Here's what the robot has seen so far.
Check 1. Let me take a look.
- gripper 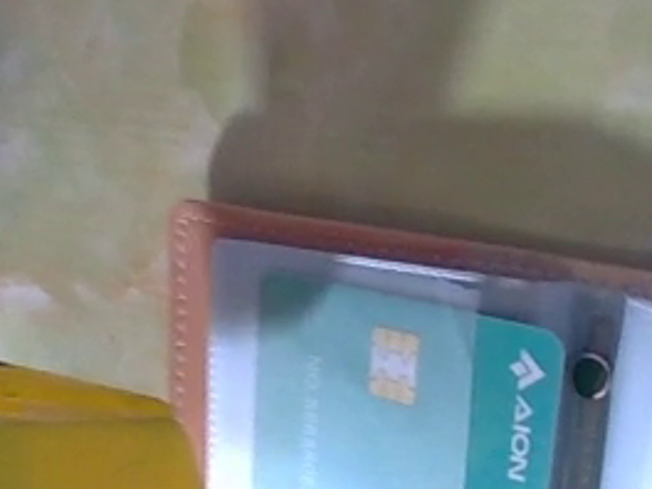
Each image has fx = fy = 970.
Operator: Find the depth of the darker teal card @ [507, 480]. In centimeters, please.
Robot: 13.3 cm.
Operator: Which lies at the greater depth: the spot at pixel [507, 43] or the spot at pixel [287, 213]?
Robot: The spot at pixel [287, 213].
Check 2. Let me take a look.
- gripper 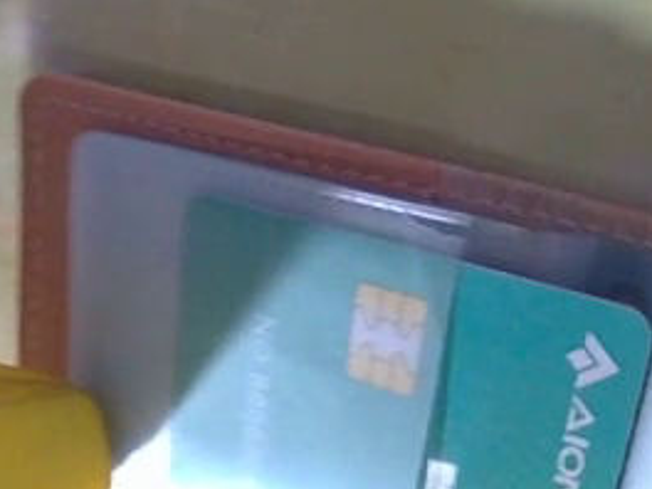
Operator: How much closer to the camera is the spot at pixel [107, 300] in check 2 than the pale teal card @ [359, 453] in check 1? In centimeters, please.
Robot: 2.2 cm.
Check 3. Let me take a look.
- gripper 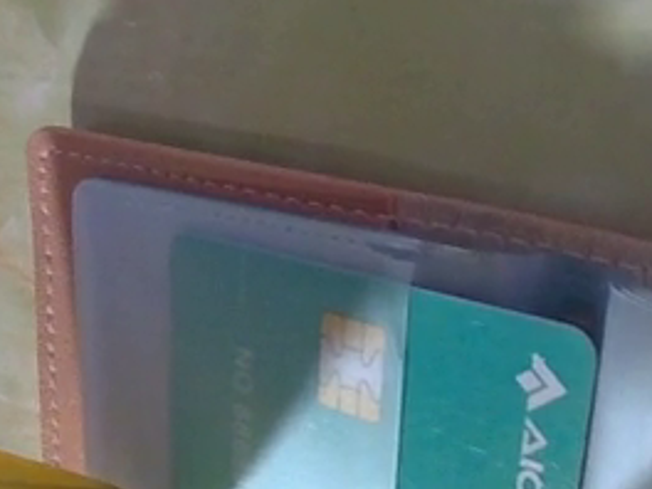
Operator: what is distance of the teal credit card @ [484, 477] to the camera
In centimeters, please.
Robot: 9.8 cm.
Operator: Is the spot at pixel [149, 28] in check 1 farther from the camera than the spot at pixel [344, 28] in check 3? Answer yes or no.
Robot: Yes.
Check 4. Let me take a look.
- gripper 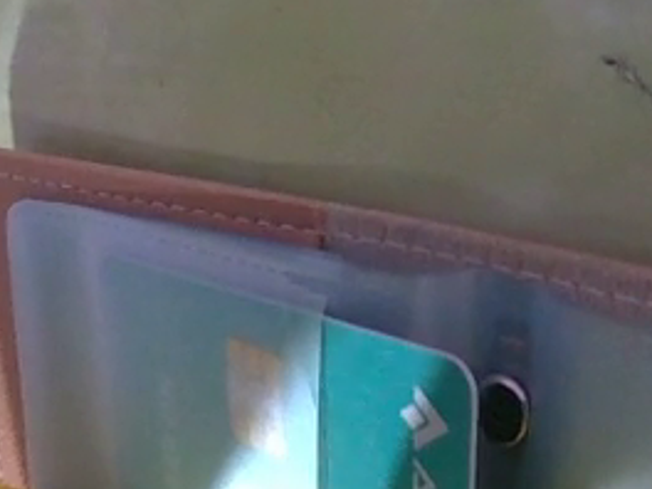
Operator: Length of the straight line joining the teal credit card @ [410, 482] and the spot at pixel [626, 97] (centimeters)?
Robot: 3.9 cm.
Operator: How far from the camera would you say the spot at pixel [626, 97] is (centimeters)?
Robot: 7.9 cm.
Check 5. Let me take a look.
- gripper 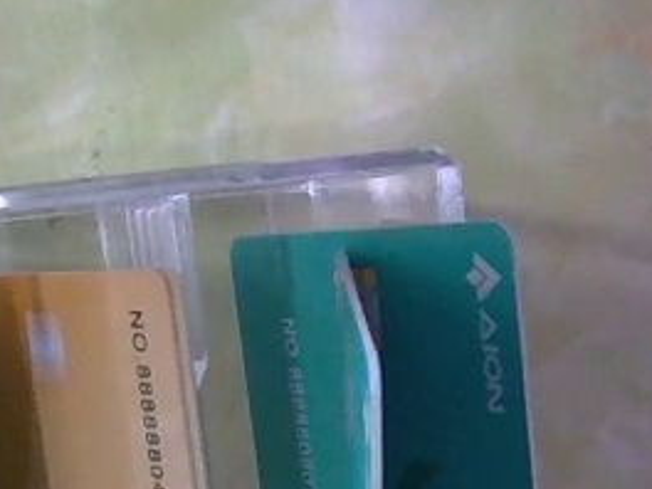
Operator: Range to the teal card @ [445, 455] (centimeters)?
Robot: 10.0 cm.
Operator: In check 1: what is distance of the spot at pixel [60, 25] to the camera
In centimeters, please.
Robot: 19.6 cm.
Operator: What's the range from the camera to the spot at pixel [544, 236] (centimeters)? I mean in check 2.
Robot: 9.6 cm.
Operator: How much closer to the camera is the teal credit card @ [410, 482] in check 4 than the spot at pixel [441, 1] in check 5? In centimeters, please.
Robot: 9.1 cm.
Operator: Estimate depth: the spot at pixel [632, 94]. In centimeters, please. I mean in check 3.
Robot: 9.0 cm.
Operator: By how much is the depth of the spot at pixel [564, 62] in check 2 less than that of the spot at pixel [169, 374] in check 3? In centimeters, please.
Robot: 2.8 cm.
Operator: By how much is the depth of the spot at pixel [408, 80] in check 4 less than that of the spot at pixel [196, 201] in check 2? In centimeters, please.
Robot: 2.4 cm.
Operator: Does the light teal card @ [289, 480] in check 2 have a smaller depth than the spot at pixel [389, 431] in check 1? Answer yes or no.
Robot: Yes.
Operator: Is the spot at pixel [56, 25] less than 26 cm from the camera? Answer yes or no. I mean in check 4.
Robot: Yes.
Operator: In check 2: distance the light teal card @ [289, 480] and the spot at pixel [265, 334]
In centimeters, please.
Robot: 1.8 cm.
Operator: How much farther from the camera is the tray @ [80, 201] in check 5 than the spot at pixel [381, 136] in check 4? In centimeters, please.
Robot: 3.2 cm.
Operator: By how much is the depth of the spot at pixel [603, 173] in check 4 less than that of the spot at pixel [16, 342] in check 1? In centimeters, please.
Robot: 13.7 cm.
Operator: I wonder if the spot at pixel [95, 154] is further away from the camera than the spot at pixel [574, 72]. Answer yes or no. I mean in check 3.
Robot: Yes.
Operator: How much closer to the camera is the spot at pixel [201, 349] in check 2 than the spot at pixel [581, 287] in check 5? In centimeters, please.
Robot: 6.6 cm.
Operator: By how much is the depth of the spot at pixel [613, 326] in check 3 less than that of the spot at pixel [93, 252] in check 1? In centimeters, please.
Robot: 10.9 cm.
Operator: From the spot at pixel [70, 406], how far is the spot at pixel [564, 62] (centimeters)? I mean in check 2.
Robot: 7.1 cm.
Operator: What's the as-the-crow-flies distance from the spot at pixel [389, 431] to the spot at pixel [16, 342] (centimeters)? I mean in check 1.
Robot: 10.8 cm.
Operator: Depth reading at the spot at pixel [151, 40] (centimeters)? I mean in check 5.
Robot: 17.6 cm.
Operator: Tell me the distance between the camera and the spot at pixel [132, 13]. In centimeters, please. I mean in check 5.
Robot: 17.5 cm.
